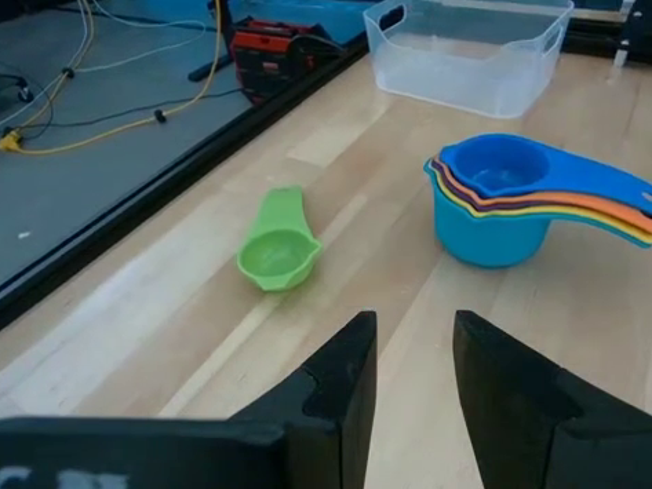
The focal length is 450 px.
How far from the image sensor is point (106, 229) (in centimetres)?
37.8

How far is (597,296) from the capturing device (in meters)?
0.272

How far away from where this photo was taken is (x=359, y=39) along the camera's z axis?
0.604 meters

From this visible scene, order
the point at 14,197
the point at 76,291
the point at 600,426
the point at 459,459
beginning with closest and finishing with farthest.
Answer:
the point at 600,426, the point at 459,459, the point at 76,291, the point at 14,197

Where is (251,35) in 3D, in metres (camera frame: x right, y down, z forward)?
(-0.354, -1.013, 2.212)

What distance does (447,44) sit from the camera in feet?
1.962

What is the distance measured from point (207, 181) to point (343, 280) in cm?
18.8

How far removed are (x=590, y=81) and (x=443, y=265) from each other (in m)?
0.343

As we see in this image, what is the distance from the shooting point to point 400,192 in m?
0.380

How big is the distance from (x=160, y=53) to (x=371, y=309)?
145.86 inches

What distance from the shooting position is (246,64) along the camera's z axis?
235.6 centimetres

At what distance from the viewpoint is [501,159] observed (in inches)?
12.12

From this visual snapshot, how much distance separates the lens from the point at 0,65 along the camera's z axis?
3.530m

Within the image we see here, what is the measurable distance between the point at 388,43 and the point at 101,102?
289.6cm

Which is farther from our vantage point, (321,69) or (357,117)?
(321,69)

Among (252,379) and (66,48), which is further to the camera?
(66,48)

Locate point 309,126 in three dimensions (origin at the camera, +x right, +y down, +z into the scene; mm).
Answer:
(-16, -127, 484)

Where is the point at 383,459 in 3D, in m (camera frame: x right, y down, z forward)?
(0.031, 0.113, 0.231)

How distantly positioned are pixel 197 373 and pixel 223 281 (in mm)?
75

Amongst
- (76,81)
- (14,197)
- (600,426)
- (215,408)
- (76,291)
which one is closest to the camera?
(600,426)

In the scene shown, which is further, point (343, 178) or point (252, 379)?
point (343, 178)

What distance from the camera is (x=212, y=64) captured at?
3.048 meters

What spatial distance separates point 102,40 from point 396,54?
13.332 feet
